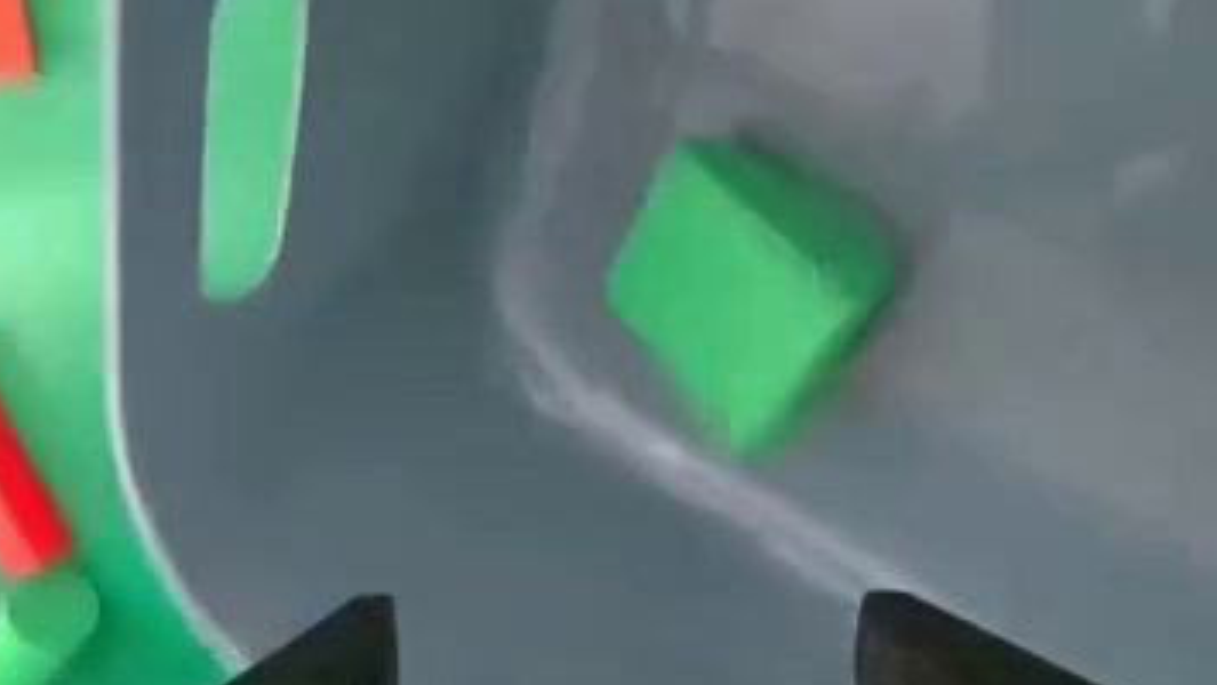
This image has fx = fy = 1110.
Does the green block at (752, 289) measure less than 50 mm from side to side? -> yes
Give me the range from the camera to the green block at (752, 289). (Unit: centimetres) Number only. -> 14.8
